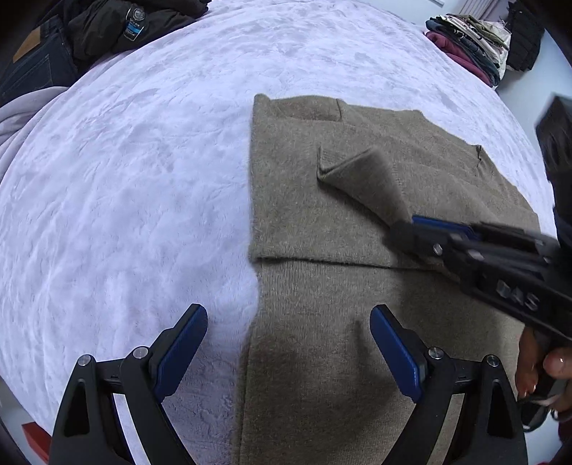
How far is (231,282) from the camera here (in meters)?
0.140

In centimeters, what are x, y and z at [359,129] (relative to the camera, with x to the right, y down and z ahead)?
(7.4, -10.4, 20.0)

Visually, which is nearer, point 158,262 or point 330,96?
point 158,262

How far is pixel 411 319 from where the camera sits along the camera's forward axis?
13.1cm

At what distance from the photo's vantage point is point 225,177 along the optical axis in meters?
0.171

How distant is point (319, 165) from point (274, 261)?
0.271 ft

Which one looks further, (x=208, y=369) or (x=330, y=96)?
(x=330, y=96)

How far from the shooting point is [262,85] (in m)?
0.221

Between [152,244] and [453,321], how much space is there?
24.2 centimetres

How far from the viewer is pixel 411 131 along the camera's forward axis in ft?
0.692

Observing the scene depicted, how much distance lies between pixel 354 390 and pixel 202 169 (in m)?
0.199

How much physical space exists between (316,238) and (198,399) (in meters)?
0.135

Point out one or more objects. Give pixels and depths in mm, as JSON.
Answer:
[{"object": "sleeve", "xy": [362, 179], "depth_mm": 141}, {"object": "tan sweater", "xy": [322, 215], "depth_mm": 157}, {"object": "lavender bedspread", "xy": [123, 197], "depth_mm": 155}]

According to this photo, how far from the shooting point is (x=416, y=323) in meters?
0.130

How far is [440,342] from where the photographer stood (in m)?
0.124

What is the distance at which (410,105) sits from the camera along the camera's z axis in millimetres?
238

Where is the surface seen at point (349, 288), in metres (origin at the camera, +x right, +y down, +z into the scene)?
(0.042, 0.036, 0.138)

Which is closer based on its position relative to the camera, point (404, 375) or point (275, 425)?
point (404, 375)
